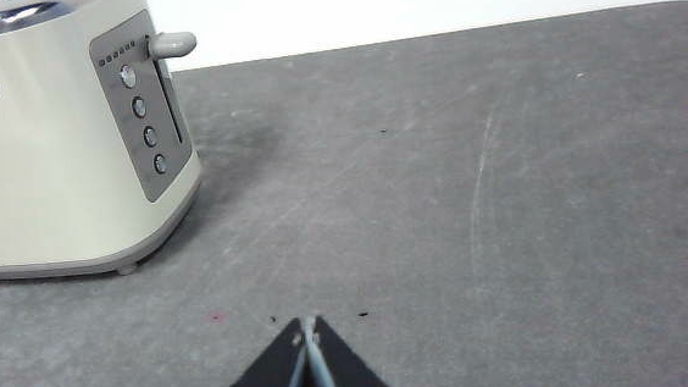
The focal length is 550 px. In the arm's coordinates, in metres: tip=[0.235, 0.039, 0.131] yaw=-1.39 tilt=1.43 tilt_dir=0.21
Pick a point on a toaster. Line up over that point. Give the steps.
Toaster: at (31, 154)
Spot straight below the gripper: below the image
Gap right in the image ≈ -0.164 m
Gap up in the image ≈ 0.206 m
Image right, in the arm's axes = (cos(yaw), sin(yaw)) = (cos(-1.39), sin(-1.39)) = (0.180, -0.984)
Image up, in the arm's axes = (-sin(yaw), cos(yaw)) = (0.984, 0.180)
Move = gap right × image right + gap up × image up = -0.164 × (0.180, -0.984) + 0.206 × (0.984, 0.180) = (0.173, 0.198) m
Goal = tip + move = (0.235, 0.039) + (0.173, 0.198) = (0.408, 0.237) m
Length of the move = √(0.173² + 0.198²) = 0.263 m
Lined up already (within 0.02 m)? 0.263 ≥ 0.02, so no
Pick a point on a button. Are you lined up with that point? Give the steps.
Button: at (128, 77)
Spot straight below the gripper: below the image
Gap right in the image ≈ -0.113 m
Gap up in the image ≈ 0.254 m
Image right, in the arm's axes = (cos(yaw), sin(yaw)) = (cos(-1.39), sin(-1.39)) = (0.180, -0.984)
Image up, in the arm's axes = (-sin(yaw), cos(yaw)) = (0.984, 0.180)
Move = gap right × image right + gap up × image up = -0.113 × (0.180, -0.984) + 0.254 × (0.984, 0.180) = (0.230, 0.157) m
Goal = tip + move = (0.235, 0.039) + (0.230, 0.157) = (0.465, 0.196) m
Length of the move = √(0.230² + 0.157²) = 0.278 m
Lined up (within 0.02 m)? 0.278 ≥ 0.02, so no
